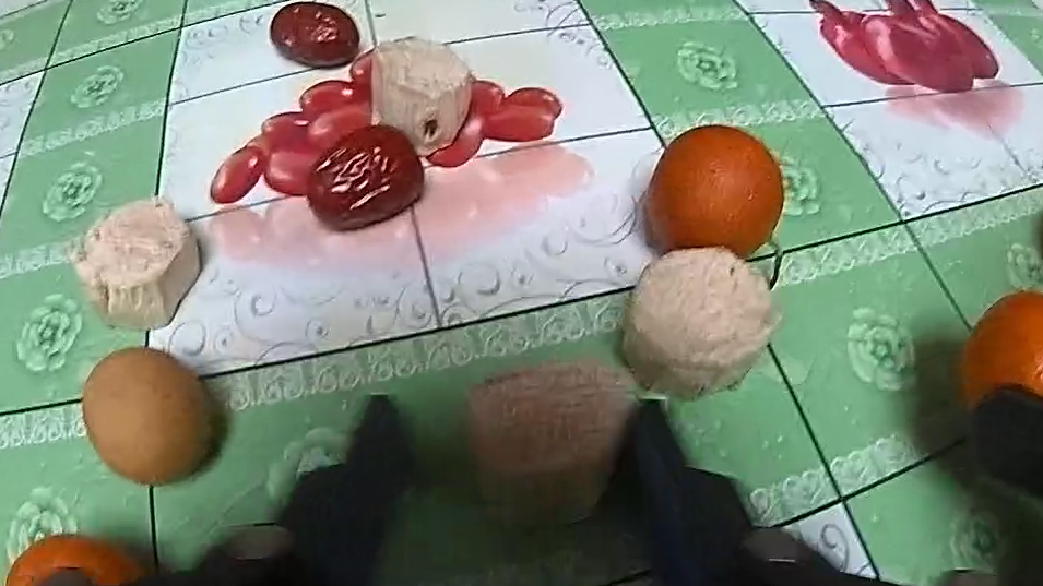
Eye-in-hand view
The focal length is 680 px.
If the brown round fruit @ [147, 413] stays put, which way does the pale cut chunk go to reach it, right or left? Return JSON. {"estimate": "left"}
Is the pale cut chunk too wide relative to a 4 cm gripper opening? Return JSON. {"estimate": false}
